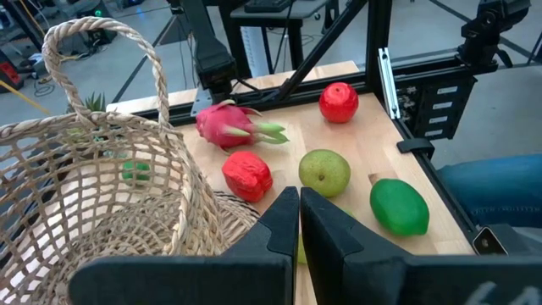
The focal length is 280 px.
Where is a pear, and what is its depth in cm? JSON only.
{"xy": [324, 173], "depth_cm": 41.9}
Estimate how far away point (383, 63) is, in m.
0.57
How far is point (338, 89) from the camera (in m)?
0.56
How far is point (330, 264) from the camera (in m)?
0.07
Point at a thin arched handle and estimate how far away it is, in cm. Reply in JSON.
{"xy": [159, 83], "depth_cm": 28.2}
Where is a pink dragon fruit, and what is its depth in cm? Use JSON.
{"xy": [229, 123], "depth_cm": 53.4}
